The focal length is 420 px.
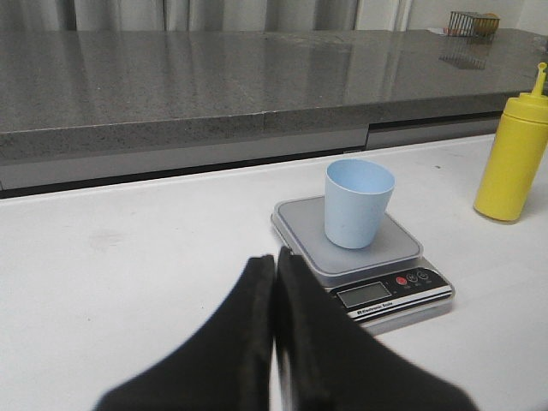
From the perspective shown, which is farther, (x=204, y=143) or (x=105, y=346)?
(x=204, y=143)

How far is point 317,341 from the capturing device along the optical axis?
0.247 feet

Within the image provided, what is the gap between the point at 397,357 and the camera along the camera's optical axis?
0.071 meters

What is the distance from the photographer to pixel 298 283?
10.1cm

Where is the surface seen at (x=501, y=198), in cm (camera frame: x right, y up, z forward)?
(30.5, -1.6, 56.9)

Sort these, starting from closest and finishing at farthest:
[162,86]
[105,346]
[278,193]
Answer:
[105,346] → [278,193] → [162,86]

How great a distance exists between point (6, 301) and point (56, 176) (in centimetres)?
20.9

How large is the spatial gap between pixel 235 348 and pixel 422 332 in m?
0.402

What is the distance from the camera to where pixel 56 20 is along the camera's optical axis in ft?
3.285

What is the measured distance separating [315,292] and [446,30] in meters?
1.486

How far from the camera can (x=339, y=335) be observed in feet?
0.255

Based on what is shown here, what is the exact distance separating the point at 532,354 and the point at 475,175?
37.4cm

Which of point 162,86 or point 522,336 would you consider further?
point 162,86

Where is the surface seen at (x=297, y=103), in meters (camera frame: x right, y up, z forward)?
(0.038, 0.137, 0.692)

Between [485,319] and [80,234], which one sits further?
[80,234]

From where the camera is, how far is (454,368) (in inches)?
15.42

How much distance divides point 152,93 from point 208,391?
2.212 ft

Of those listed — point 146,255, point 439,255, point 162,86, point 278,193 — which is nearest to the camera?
point 146,255

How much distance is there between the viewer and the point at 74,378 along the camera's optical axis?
35.7 centimetres

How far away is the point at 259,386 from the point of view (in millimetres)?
68

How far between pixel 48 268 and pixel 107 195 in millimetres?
151

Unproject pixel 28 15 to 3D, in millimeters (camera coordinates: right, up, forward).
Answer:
(-575, 399, 988)

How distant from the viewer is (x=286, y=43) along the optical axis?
1090 mm
